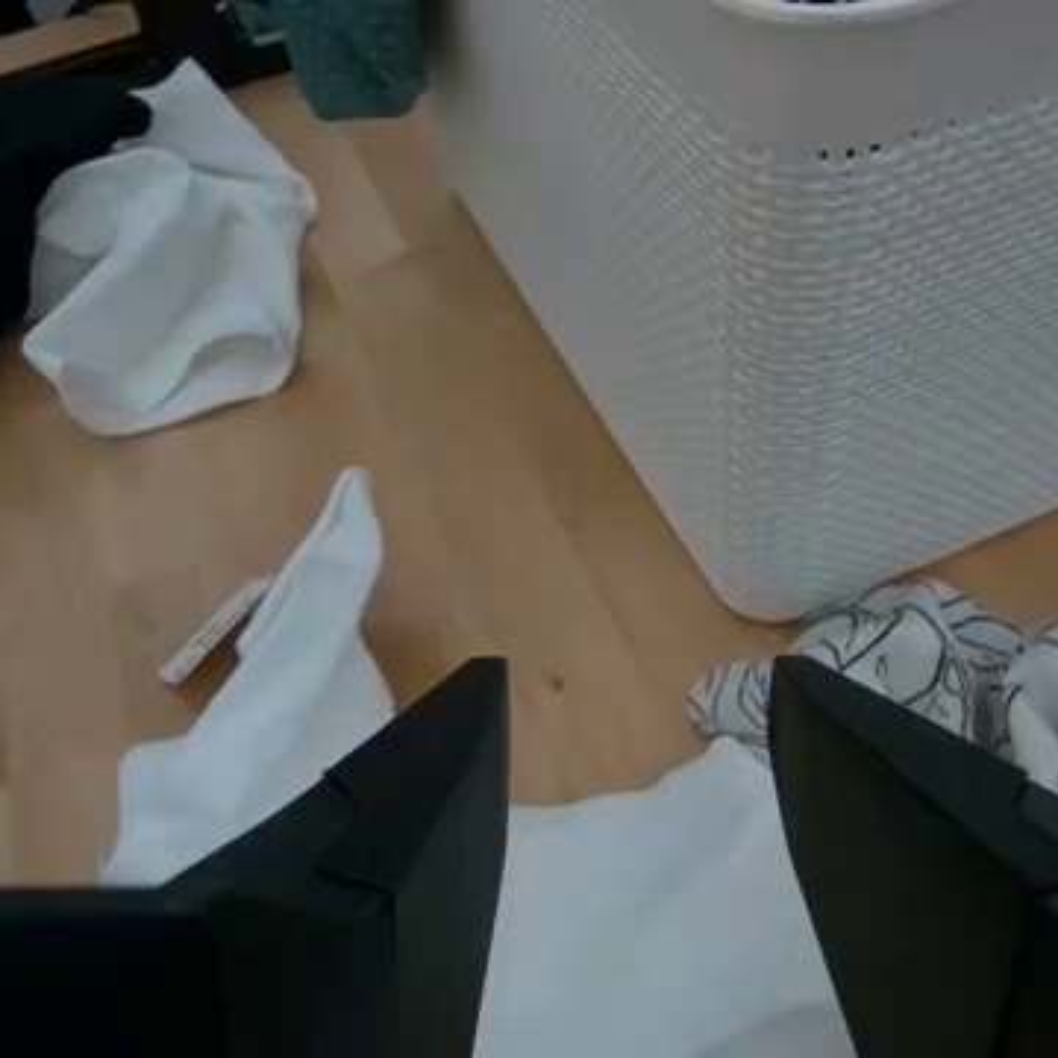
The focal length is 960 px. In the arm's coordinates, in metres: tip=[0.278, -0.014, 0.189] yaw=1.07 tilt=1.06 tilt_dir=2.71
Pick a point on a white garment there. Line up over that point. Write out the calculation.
White garment there: at (653, 959)
Spot straight below the gripper: (680, 1033)
Offset right in the picture ≈ -0.006 m
Offset up in the picture ≈ 0.019 m
Picture right, in the arm's axes = (cos(yaw), sin(yaw)) = (cos(1.07), sin(1.07)) = (0.480, 0.877)
Picture up, in the arm's axes = (-sin(yaw), cos(yaw)) = (-0.877, 0.480)
Move = offset right * picture right + offset up * picture up = -0.006 * (0.480, 0.877) + 0.019 * (-0.877, 0.480) = (-0.020, 0.004) m
Target = tip + move = (0.278, -0.014) + (-0.020, 0.004) = (0.258, -0.010) m
Length of the move = sqrt((-0.020)^2 + 0.004^2) = 0.02040 m
Already lined up (within 0.02 m)? 0.02040 >= 0.02, so no
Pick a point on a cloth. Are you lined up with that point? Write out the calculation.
Cloth: at (171, 221)
Spot straight below the gripper: (680, 1033)
Offset right in the picture ≈ -0.213 m
Offset up in the picture ≈ 0.349 m
Picture right, in the arm's axes = (cos(yaw), sin(yaw)) = (cos(1.07), sin(1.07)) = (0.480, 0.877)
Picture up, in the arm's axes = (-sin(yaw), cos(yaw)) = (-0.877, 0.480)
Move = offset right * picture right + offset up * picture up = -0.213 * (0.480, 0.877) + 0.349 * (-0.877, 0.480) = (-0.408, -0.019) m
Target = tip + move = (0.278, -0.014) + (-0.408, -0.019) = (-0.130, -0.033) m
Length of the move = sqrt((-0.408)^2 + (-0.019)^2) = 0.408 m
Lined up (within 0.02 m)? 0.408 >= 0.02, so no
